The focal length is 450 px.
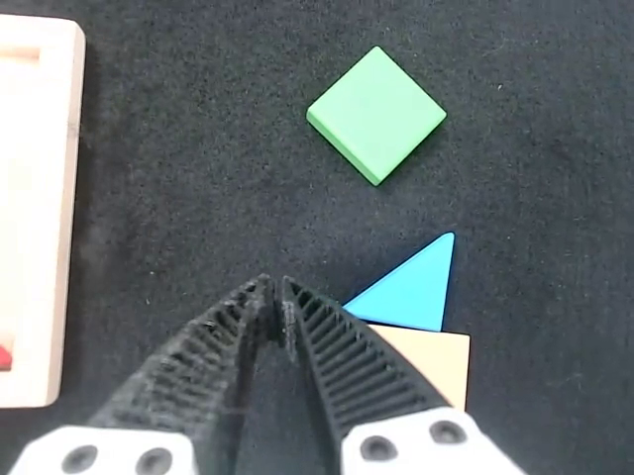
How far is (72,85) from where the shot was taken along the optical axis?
147 millimetres

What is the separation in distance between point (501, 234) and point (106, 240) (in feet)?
0.453

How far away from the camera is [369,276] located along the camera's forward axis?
0.157 m

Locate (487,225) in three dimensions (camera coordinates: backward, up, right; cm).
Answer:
(-16.5, 0.2, 6.5)

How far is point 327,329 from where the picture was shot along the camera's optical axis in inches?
4.36

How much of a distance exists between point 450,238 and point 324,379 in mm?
81

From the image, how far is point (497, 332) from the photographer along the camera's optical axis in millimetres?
159

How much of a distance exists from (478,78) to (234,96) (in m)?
0.094

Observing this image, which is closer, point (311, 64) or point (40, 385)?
point (40, 385)

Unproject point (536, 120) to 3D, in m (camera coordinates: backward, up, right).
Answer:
(-0.174, 0.043, 0.087)

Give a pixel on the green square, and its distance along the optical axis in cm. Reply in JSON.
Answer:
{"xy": [376, 113], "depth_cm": 15.7}

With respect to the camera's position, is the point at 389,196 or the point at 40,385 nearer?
the point at 40,385

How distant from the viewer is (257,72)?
0.164m

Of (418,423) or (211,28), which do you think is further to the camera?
(211,28)

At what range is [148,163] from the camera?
154 millimetres

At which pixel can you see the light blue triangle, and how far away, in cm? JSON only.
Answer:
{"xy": [411, 287], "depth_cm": 15.1}

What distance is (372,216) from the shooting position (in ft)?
0.526

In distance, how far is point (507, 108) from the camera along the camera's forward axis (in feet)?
0.570

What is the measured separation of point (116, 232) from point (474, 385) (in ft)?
0.431
